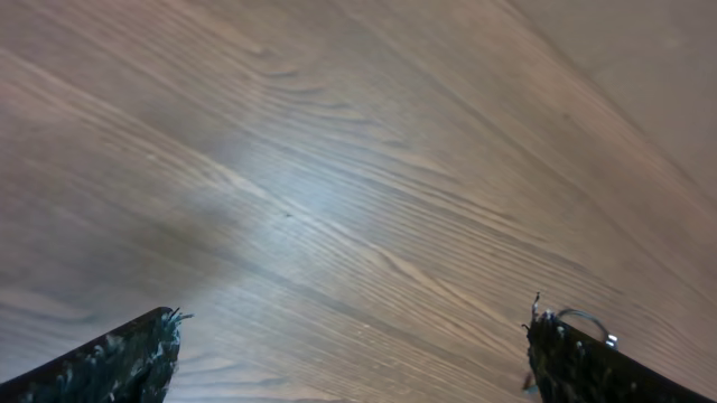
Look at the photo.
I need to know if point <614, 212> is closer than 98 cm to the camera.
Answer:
yes
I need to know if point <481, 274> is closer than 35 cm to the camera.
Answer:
no
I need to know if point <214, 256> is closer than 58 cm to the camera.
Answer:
yes
